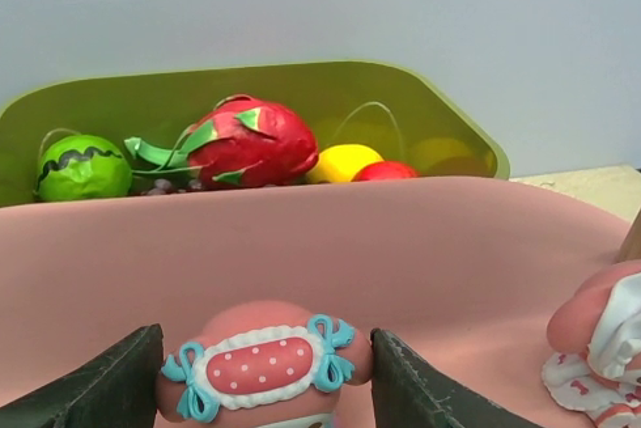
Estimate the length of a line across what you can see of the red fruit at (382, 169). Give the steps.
True size ~ 4.8 cm
Edges: (358, 171), (412, 168)
Apparent size = sqrt((412 - 358)**2 + (171 - 168)**2) = 54 px
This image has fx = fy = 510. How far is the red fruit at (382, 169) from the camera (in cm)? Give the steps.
Distance = focal length * true size / apparent size = 510 * 4.8 / 54 = 45.3 cm
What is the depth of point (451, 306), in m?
0.210
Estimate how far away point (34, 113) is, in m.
0.455
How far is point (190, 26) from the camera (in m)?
0.474
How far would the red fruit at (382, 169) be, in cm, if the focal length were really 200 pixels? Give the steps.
Distance = focal length * true size / apparent size = 200 * 4.8 / 54 = 17.8 cm
